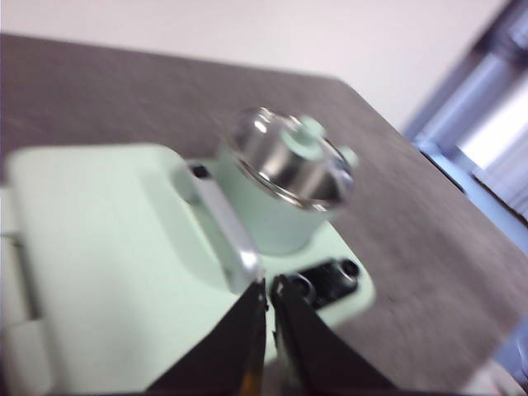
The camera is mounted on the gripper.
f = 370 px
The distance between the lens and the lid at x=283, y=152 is 42.2 centimeters.
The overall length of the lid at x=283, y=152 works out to 14.6 centimeters.
